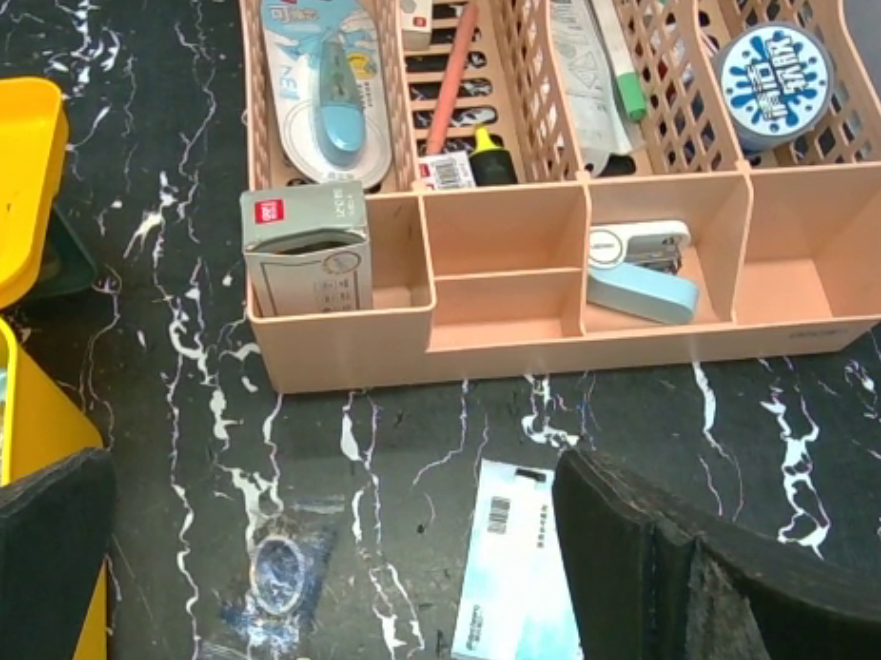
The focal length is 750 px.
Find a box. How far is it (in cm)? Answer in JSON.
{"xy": [307, 252], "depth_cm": 32.7}
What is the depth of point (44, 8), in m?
0.53
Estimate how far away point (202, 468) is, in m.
0.40
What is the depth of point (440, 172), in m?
0.45
